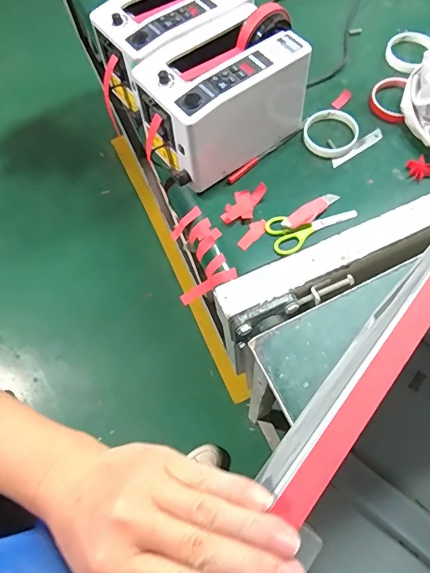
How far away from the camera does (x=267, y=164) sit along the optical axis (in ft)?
2.19

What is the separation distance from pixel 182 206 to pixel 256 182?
12.3 cm

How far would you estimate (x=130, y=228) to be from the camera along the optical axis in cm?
149.1

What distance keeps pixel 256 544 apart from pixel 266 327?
0.39 m

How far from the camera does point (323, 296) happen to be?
23.32 inches

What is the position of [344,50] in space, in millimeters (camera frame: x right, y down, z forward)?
(228, -416, 751)

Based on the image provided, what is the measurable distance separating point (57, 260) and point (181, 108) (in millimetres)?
1071

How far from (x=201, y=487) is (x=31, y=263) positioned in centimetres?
140.7

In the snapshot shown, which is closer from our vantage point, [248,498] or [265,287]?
[248,498]

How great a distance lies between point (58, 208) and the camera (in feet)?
5.05

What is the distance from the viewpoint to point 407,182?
63.6 centimetres

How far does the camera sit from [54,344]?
4.777 ft

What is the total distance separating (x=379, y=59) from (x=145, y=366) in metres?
1.10

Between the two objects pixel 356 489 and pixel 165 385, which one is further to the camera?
pixel 165 385

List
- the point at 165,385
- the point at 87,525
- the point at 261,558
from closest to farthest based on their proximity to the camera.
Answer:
the point at 261,558 < the point at 87,525 < the point at 165,385

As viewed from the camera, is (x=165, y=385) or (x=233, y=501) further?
(x=165, y=385)

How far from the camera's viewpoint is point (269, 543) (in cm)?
20.3

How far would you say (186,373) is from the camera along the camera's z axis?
1430mm

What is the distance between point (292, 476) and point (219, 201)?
18.80 inches

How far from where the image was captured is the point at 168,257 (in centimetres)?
147.6

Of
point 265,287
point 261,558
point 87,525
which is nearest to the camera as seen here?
point 261,558

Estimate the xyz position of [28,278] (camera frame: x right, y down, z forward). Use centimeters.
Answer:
(-60.8, -2.7, 146.4)

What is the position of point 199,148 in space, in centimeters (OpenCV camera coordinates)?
(-2.1, -18.2, 57.4)
